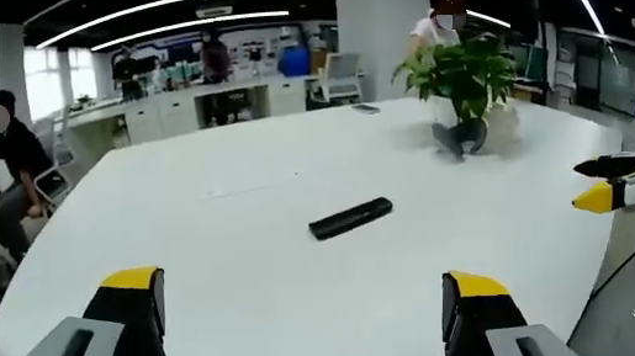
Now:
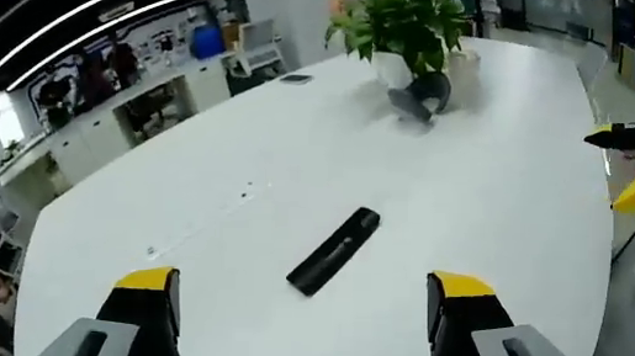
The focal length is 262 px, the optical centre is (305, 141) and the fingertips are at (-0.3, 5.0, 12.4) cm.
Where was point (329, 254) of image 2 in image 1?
[347, 218]
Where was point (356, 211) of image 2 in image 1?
[377, 198]
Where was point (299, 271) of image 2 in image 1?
[320, 223]
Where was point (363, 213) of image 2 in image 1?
[381, 201]
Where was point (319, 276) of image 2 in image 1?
[336, 230]
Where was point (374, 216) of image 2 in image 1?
[389, 205]
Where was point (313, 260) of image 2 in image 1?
[334, 219]
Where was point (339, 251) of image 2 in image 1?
[356, 219]
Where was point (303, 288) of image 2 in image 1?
[320, 235]
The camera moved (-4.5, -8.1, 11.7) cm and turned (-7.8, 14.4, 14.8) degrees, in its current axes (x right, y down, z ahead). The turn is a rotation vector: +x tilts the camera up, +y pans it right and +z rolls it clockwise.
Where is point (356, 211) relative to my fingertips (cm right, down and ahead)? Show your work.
In image 1: (377, 198)
Lens distortion: small
With the camera's turn undone = (377, 198) rotated by (7.8, -14.4, -14.8) degrees = (316, 149)
Shift in y = 149 - 211 = -62 px
Pixels from centre = 149 - 141 = 8 px
Depth = (focal length * move down - pixels from centre * move ahead) / shift = (262 * (-8.1) - 8 * 11.7) / (-62) = (-2122.2 - 93.6) / (-62) = -2215.8 / (-62) = 35.7 cm
Right of the camera ~ 7.3 cm
Down from the camera ~ 9.9 cm
Offset = (right, down, depth) - fingertips = (7.3, 9.9, 35.7) - (-0.3, 5.0, 12.4) = (7.6, 4.9, 23.3) cm
Between the fingers? no
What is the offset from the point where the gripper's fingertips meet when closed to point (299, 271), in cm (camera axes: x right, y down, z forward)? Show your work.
In image 1: (320, 223)
Lens distortion: too large to triangulate
Depth by eye ~ 29.2 cm
Right of the camera ~ -0.8 cm
Down from the camera ~ 15.9 cm
Offset = (right, down, depth) - fingertips = (-0.8, 15.9, 29.2) - (-0.3, 5.0, 12.4) = (-0.5, 10.9, 16.8) cm
Between the fingers? no
